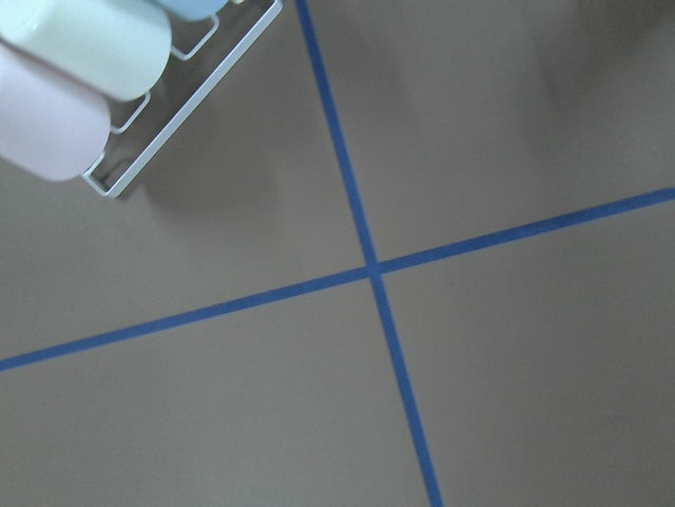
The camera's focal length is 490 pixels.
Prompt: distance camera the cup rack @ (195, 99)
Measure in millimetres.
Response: 416

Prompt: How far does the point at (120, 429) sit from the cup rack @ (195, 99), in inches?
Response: 11.4

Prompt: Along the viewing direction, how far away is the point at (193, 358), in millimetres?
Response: 414

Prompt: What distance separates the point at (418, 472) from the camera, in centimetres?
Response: 38.3

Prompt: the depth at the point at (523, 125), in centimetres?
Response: 38.3

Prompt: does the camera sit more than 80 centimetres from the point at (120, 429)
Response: no

